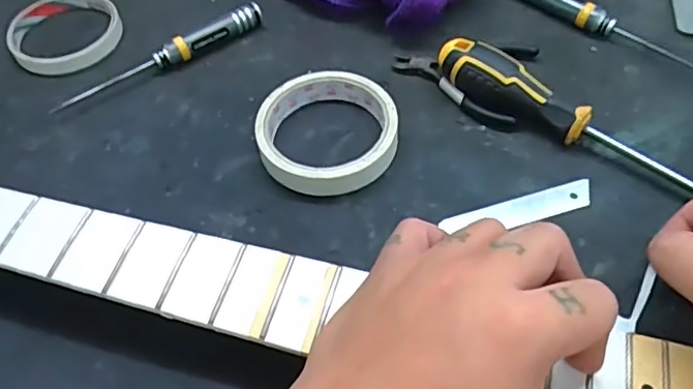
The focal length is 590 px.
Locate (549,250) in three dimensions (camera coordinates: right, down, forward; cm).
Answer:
(8.8, 2.4, 25.7)

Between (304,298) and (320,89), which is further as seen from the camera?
(320,89)

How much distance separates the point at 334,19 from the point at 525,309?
0.317 meters

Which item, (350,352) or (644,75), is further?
(644,75)

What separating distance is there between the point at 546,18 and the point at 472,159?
6.12 inches

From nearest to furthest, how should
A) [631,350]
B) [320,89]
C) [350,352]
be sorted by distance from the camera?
1. [350,352]
2. [631,350]
3. [320,89]

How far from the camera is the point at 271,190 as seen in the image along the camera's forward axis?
377 millimetres

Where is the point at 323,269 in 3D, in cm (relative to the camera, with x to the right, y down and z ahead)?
(-1.2, 3.9, 30.8)

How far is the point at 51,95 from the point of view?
0.435m

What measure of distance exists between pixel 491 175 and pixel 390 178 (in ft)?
0.210

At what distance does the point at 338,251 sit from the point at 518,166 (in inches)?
5.07

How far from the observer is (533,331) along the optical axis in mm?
217

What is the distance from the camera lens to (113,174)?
392mm

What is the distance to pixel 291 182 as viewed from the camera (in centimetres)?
37.1

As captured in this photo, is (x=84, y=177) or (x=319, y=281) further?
(x=84, y=177)

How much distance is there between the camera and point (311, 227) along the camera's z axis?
0.362 metres

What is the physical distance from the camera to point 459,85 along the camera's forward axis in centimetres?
40.6

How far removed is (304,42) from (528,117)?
0.180 metres

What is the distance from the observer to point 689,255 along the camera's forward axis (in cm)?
25.6

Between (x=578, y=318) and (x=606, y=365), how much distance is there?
0.066 metres

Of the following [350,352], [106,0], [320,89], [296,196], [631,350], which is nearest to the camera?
[350,352]

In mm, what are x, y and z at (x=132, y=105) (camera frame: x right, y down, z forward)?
(-152, -64, 423)

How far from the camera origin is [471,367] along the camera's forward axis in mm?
215
